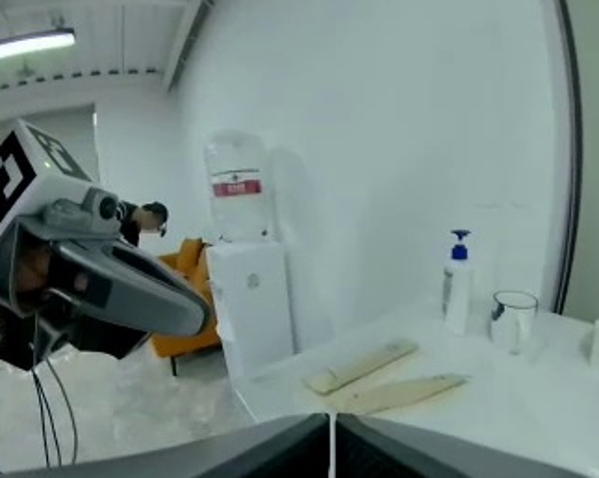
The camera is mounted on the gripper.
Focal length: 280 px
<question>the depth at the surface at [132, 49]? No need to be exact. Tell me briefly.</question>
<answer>The depth is 2.8 metres.</answer>
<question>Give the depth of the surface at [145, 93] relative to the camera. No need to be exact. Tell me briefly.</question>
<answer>The surface at [145, 93] sits about 3.5 metres away.</answer>
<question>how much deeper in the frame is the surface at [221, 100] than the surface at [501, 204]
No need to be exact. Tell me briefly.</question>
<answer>Roughly 1.4 metres.</answer>
